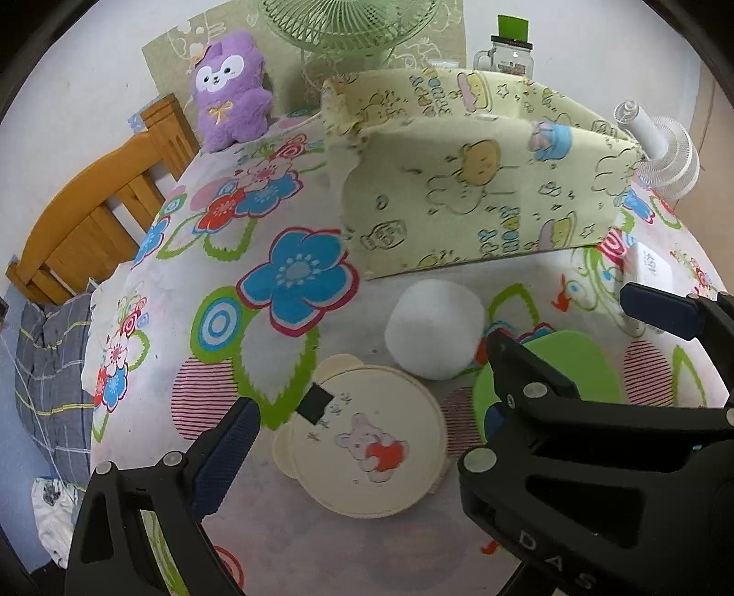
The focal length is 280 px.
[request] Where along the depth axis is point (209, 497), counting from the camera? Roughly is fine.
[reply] Roughly 0.06 m
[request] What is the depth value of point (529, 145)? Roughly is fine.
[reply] Roughly 0.09 m
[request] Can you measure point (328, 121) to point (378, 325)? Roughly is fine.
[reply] Roughly 0.11 m
